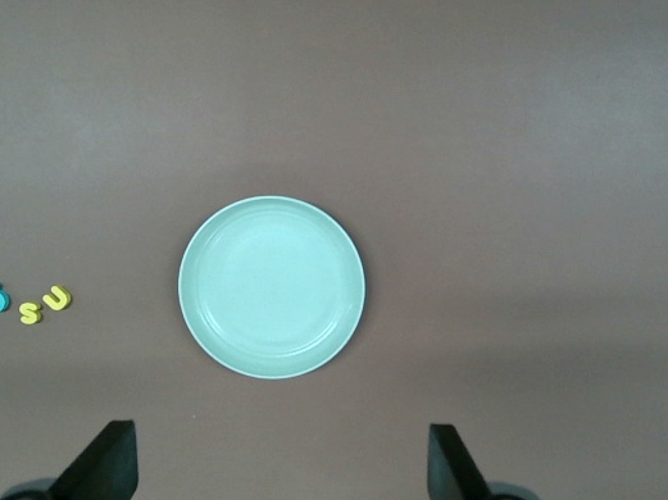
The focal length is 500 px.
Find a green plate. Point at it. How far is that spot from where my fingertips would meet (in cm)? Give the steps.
Where the fingertips would meet: pixel (287, 435), depth ≈ 16.4 cm
Green plate: pixel (272, 286), depth ≈ 55.0 cm
Forward = object depth - fingertip depth = 55.0 - 16.4 = 38.6 cm
Right of the fingertips ≈ -4.2 cm
Down from the fingertips ≈ -2.4 cm
Straight-line distance = √(forward² + right² + down²) = √(38.6² + (-4.2)² + (-2.4)²) = 38.9 cm
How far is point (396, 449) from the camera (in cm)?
57.6
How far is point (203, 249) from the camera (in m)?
0.536
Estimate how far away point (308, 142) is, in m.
0.535
